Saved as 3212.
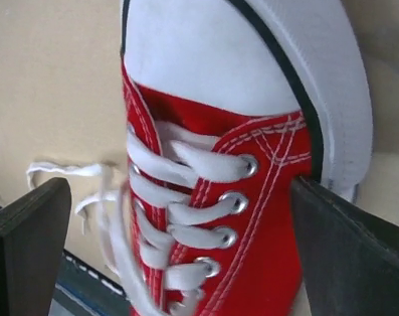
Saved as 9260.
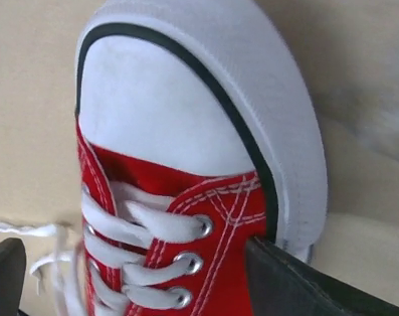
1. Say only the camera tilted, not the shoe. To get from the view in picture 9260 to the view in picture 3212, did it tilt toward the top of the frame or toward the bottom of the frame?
toward the bottom of the frame
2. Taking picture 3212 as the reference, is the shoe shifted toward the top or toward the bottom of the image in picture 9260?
toward the bottom
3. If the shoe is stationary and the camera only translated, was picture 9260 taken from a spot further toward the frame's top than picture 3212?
yes
